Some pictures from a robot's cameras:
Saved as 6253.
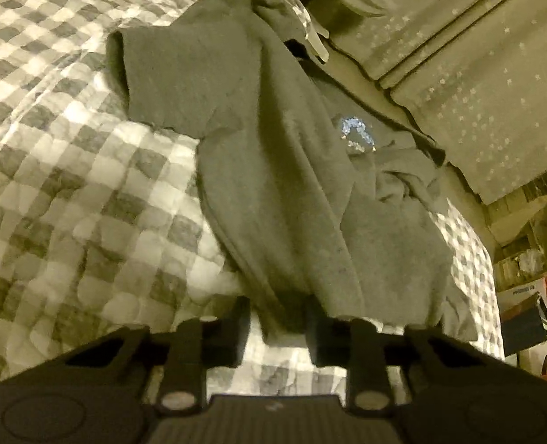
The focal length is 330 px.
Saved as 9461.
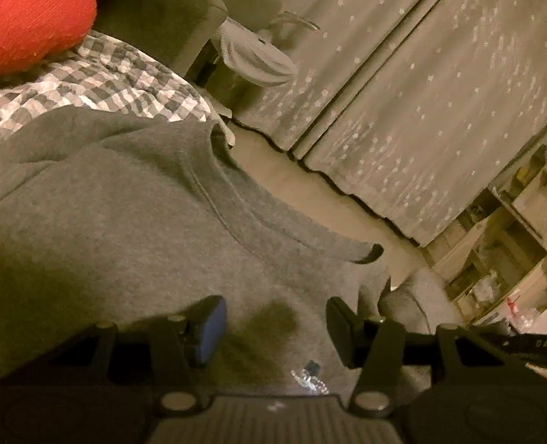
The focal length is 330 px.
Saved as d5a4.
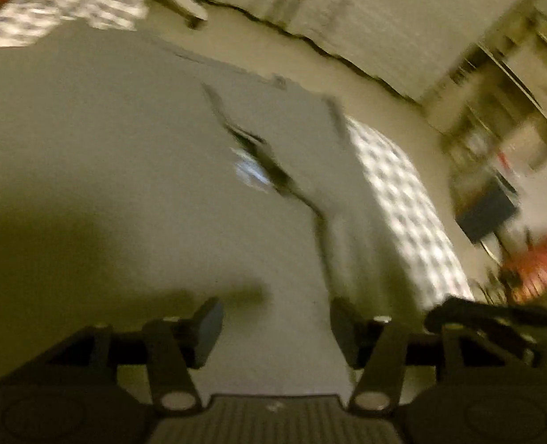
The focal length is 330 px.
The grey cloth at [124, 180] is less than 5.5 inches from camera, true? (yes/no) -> No
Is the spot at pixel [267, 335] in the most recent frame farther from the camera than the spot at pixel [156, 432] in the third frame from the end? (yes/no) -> Yes
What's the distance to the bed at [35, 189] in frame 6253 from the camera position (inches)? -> 4.7 inches
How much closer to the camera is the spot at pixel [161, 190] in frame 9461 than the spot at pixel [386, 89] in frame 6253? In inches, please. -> 62.7 inches
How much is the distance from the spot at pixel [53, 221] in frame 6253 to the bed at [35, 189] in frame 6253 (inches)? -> 0.7 inches
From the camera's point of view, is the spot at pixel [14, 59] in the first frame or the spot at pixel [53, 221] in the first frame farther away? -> The spot at pixel [14, 59] in the first frame
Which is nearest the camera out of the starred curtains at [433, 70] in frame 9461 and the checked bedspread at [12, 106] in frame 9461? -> The checked bedspread
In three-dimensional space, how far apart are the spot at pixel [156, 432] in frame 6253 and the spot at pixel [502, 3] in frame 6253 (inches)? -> 75.8 inches
